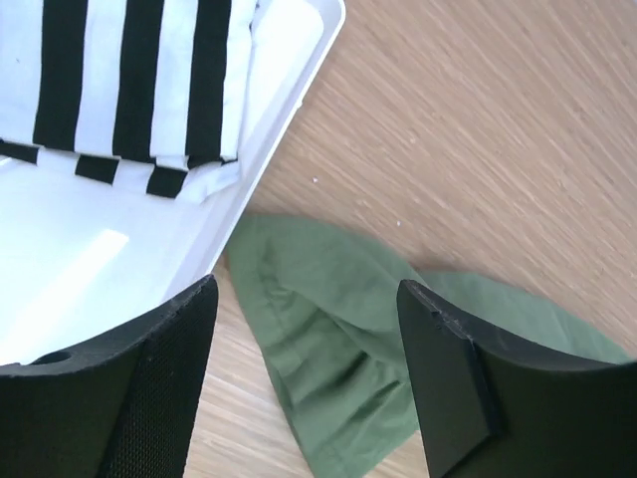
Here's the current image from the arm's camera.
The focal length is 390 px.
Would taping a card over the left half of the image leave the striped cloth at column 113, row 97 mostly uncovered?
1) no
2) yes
1)
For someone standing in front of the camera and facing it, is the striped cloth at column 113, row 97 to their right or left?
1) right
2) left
1)
